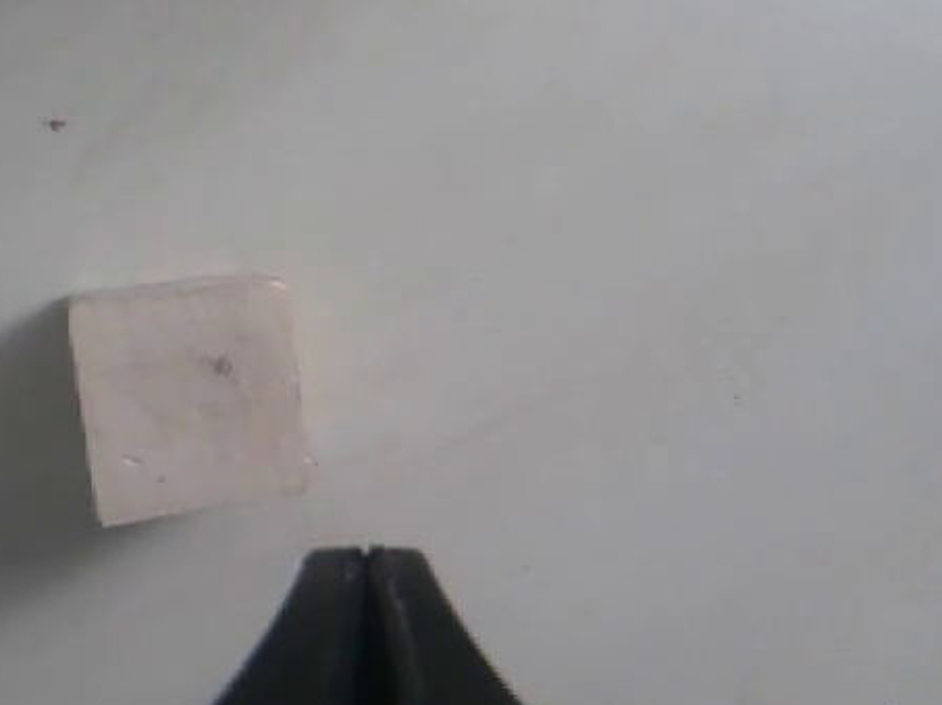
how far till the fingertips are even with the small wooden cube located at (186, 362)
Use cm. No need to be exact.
7

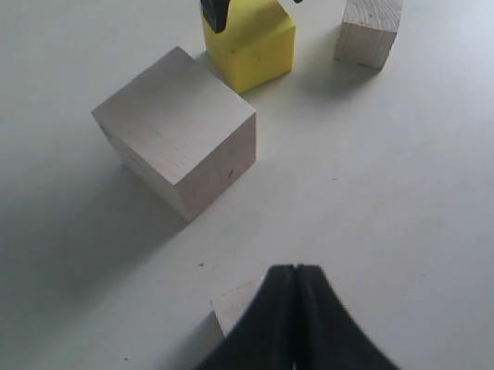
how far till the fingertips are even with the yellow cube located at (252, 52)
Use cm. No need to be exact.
29

